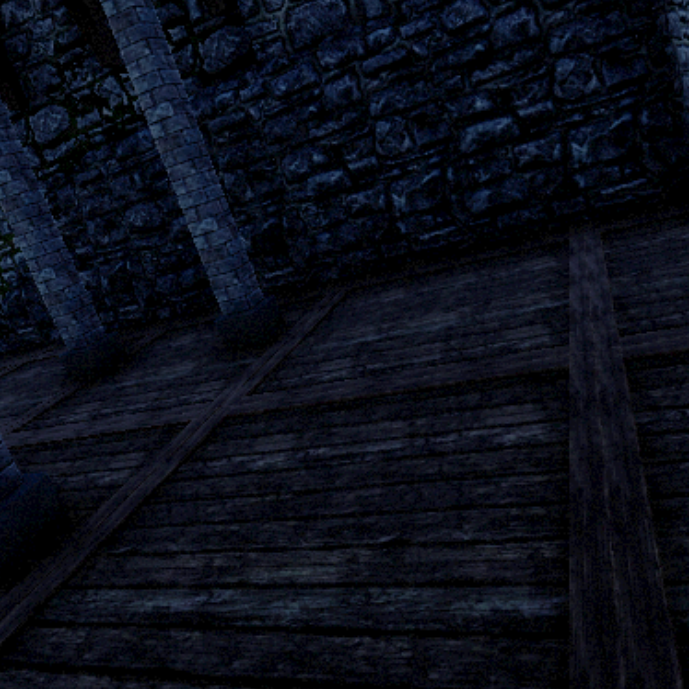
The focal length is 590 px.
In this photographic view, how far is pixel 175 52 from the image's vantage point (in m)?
8.15

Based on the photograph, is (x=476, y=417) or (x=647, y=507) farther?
(x=476, y=417)

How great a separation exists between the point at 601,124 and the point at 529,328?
3204 mm

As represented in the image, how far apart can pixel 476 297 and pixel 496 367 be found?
1705mm

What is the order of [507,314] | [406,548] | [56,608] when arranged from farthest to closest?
1. [507,314]
2. [56,608]
3. [406,548]

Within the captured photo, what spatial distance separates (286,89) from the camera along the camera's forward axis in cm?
740

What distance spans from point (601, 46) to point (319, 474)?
17.9ft

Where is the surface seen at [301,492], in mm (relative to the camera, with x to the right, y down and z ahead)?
(-238, 816, 3469)

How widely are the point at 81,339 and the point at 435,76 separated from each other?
17.8ft

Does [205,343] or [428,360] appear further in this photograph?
[205,343]

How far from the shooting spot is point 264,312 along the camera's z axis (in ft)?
21.4

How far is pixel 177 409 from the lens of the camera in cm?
535

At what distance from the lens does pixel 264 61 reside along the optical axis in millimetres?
7652

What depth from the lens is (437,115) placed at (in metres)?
6.86

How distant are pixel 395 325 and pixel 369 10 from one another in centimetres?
420

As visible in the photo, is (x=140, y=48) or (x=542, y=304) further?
(x=140, y=48)

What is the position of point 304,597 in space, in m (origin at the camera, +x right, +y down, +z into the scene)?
(-0.16, 1.07, 2.69)

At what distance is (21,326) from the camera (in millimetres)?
11466

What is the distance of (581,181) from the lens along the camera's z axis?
6461 millimetres

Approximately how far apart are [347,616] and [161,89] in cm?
516

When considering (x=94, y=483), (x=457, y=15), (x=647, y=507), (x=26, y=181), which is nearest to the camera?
(x=647, y=507)

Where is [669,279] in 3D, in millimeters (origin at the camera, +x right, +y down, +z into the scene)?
(2516, -517, 4438)

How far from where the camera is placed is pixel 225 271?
631 centimetres
